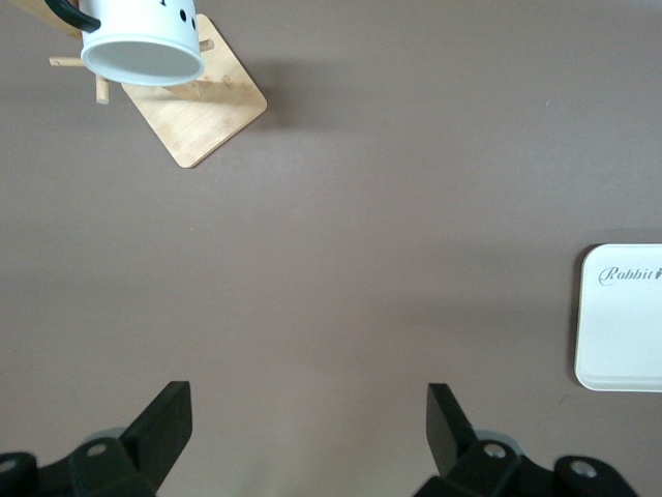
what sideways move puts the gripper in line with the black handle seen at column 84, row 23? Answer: left 157 millimetres
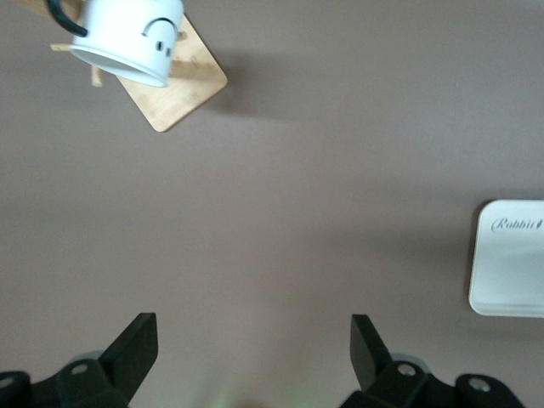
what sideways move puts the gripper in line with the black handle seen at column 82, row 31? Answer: left 151 millimetres
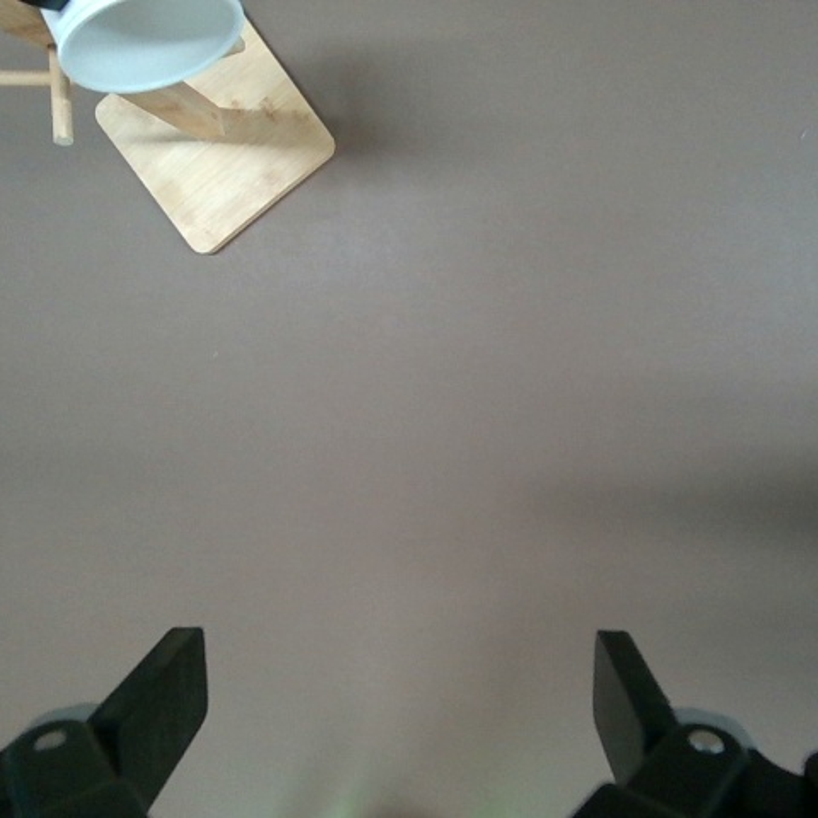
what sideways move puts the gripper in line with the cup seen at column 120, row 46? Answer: left 139 millimetres
